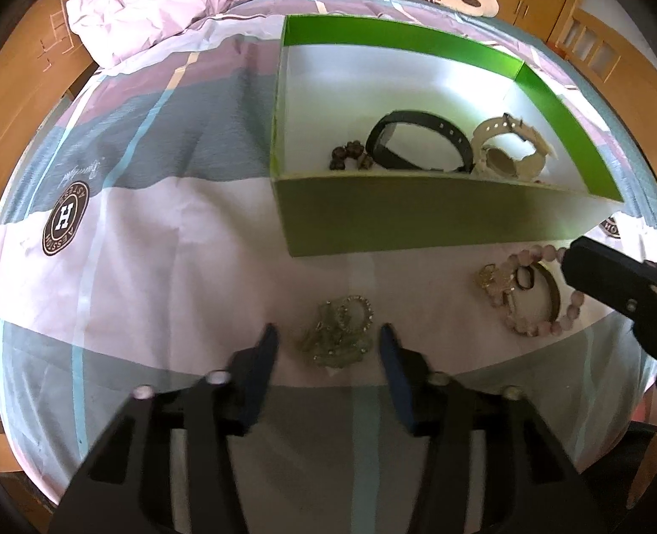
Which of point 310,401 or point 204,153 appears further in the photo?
point 204,153

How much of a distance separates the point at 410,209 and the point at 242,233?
9.8 cm

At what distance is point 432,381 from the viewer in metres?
0.076

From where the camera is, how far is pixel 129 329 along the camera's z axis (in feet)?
0.417

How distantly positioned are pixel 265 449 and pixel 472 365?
127mm

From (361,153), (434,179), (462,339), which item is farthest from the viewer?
(361,153)

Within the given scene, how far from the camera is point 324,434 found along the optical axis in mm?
117

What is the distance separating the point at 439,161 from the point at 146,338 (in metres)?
0.242

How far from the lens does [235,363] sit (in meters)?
0.088

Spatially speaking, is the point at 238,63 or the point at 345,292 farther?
the point at 238,63

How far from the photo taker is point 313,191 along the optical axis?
0.299 feet

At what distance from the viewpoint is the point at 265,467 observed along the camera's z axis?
107mm

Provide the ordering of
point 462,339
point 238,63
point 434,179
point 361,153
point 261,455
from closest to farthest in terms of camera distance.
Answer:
point 434,179 < point 261,455 < point 462,339 < point 361,153 < point 238,63

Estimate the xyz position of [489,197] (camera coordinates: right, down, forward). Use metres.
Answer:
(0.074, -0.031, 0.100)

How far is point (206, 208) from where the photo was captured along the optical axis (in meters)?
0.155

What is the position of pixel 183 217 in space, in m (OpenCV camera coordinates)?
(-0.097, -0.033, 0.153)

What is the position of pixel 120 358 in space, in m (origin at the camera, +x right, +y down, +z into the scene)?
(-0.133, 0.060, 0.120)

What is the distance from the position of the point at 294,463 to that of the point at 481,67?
15.36 inches

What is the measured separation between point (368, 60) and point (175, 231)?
23.7 cm

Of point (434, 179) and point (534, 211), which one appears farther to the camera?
point (534, 211)

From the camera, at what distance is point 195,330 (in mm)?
131

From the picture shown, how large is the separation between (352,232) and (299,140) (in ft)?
0.329

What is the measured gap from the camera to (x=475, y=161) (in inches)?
6.60
